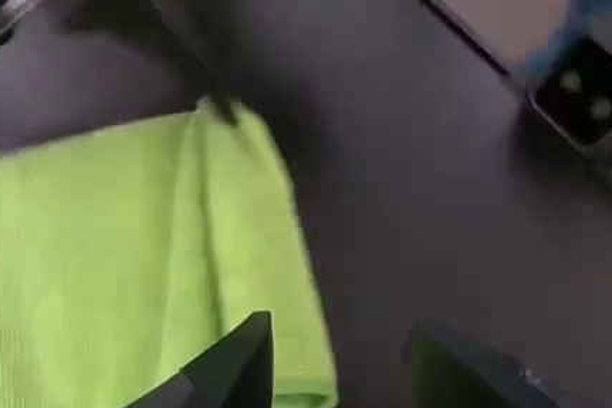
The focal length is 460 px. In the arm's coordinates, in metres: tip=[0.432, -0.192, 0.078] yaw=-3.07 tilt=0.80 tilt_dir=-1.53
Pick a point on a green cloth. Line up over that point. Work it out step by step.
Green cloth: at (57, 265)
Where the gripper would land: (324, 390)
Offset right in the picture ≈ -0.119 m
Offset up in the picture ≈ 0.059 m
Picture right, in the arm's axes = (cos(yaw), sin(yaw)) = (cos(-3.07), sin(-3.07)) = (-0.997, -0.072)
Picture up, in the arm's axes = (-sin(yaw), cos(yaw)) = (0.072, -0.997)
Move = offset right × picture right + offset up × picture up = -0.119 × (-0.997, -0.072) + 0.059 × (0.072, -0.997) = (0.123, -0.050) m
New position = tip + move = (0.432, -0.192) + (0.123, -0.050) = (0.555, -0.242) m
Length of the move = √(0.123² + (-0.050)²) = 0.133 m
Lined up before moving (within 0.02 m)? 0.133 ≥ 0.02, so no
